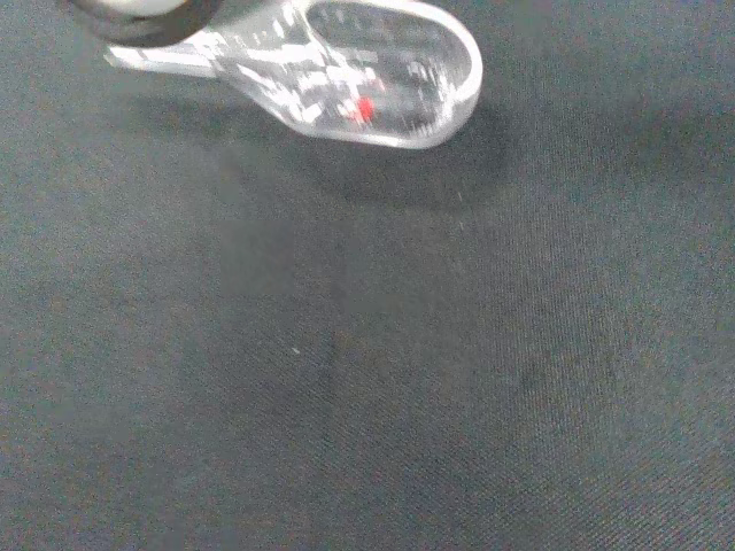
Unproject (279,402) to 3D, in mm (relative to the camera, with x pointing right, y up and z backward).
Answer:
(-20, -27, -153)

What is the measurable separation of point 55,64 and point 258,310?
115 mm

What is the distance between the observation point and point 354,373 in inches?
6.10

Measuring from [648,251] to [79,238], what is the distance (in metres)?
0.141

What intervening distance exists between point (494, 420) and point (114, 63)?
0.158 metres

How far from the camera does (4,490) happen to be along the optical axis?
0.484ft

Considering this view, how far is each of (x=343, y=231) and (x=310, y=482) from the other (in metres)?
0.063

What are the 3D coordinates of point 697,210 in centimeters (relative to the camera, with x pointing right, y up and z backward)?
(7.9, 1.6, -17.0)

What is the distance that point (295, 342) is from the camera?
160 mm

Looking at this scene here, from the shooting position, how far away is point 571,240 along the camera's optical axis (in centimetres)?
16.9

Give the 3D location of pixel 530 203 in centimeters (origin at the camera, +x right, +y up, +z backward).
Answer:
(4.0, 1.8, -17.5)

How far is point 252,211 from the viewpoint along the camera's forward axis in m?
0.181

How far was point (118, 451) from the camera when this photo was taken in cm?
15.0

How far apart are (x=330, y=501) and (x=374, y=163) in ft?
0.291

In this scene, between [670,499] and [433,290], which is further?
[433,290]

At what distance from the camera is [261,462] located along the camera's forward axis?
0.479ft

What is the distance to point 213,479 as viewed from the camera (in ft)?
0.475

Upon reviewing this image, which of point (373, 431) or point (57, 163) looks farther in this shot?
point (57, 163)

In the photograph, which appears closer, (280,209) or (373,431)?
(373,431)

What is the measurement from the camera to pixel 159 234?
0.591ft
